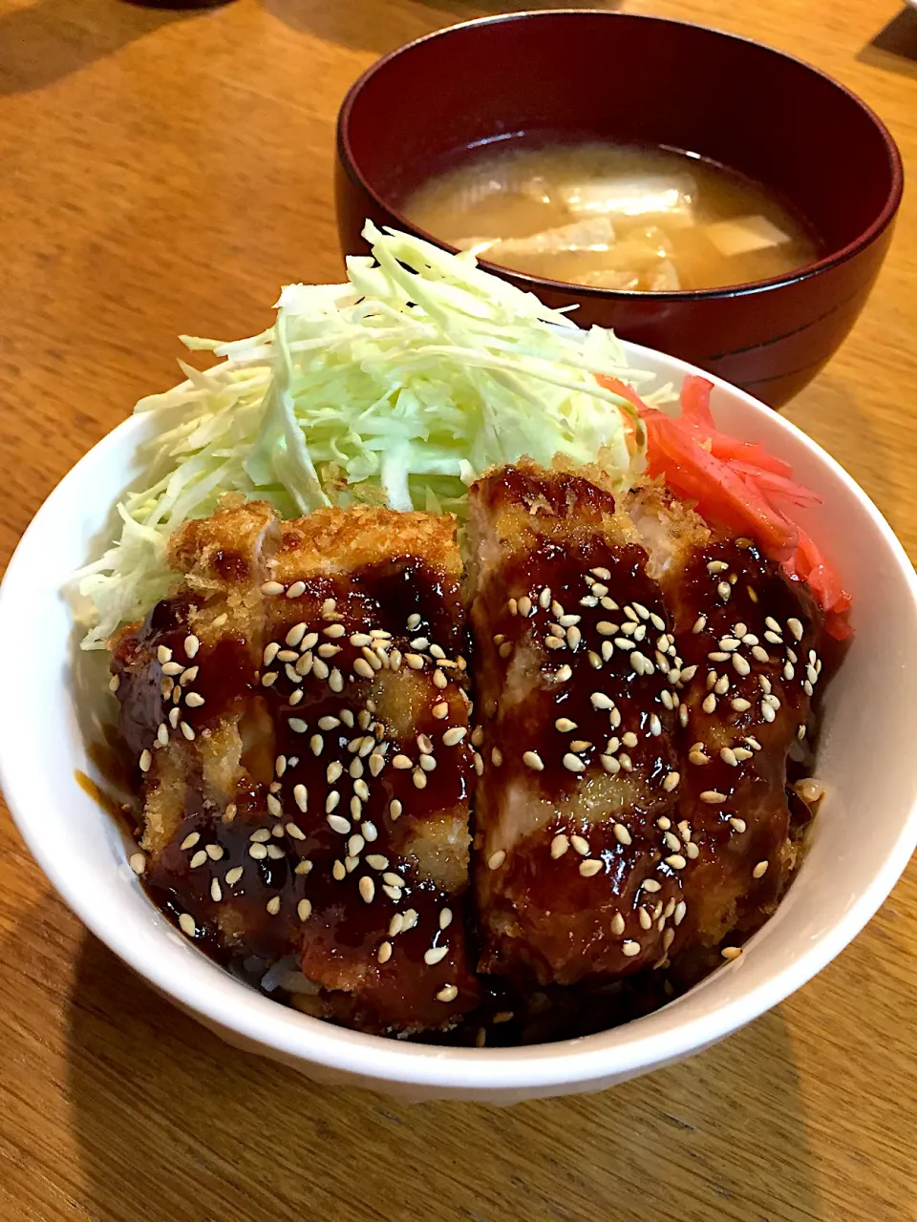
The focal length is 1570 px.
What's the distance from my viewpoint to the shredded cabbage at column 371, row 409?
The estimated depth of the shredded cabbage at column 371, row 409 from the camera is 0.283m.
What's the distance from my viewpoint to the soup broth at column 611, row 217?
The estimated depth of the soup broth at column 611, row 217 from the camera is 0.384m.
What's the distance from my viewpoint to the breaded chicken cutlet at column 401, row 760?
The estimated depth of the breaded chicken cutlet at column 401, row 760 from the camera is 0.237m.
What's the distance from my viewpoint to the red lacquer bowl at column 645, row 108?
The estimated depth of the red lacquer bowl at column 645, row 108 from the camera is 0.396m.
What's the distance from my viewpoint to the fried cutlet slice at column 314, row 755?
The estimated depth of the fried cutlet slice at column 314, row 755 from the camera is 0.239m.
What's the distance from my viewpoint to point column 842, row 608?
The estimated depth of point column 842, row 608 from the camera is 0.277m.
